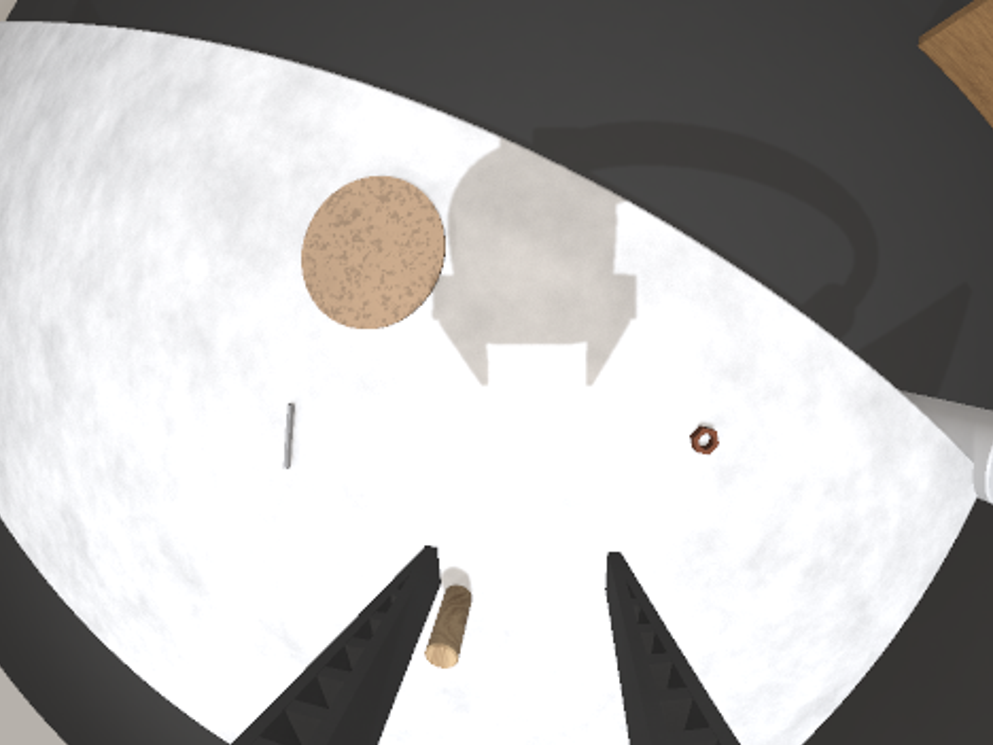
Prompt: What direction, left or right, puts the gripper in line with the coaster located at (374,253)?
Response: left

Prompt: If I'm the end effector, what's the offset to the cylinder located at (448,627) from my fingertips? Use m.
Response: 0.054 m left / 0.101 m down / 0.094 m forward

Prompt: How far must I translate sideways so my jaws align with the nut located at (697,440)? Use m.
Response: 0.098 m right

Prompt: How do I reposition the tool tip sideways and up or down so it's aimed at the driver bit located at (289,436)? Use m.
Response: 0.168 m left / 0.004 m up

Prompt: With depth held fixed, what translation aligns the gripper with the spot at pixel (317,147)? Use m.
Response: 0.151 m left / 0.199 m up

